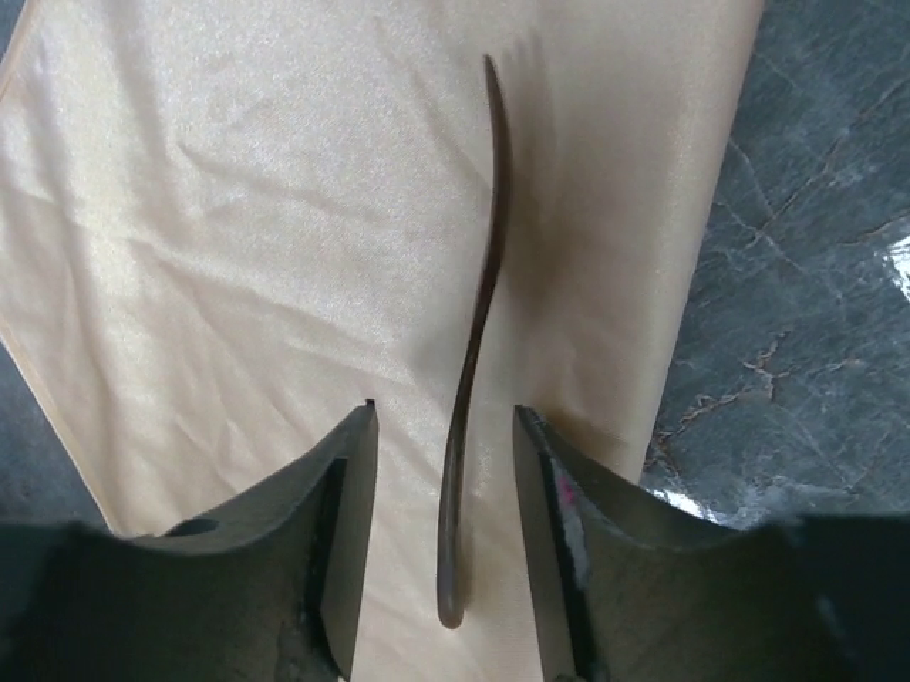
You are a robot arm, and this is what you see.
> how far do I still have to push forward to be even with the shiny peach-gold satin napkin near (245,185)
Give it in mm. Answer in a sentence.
Depth-wise, along the approach, the shiny peach-gold satin napkin near (245,185) lies in front of the fingers by 77 mm.
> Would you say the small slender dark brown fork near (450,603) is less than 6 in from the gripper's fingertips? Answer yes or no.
Yes
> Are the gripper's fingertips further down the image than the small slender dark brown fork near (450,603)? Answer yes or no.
No.
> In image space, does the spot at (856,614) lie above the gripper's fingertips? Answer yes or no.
No.
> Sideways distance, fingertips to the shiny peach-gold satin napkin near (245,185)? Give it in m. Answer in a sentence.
The left-right offset of the shiny peach-gold satin napkin near (245,185) with respect to the end effector is 0.066 m to the left.
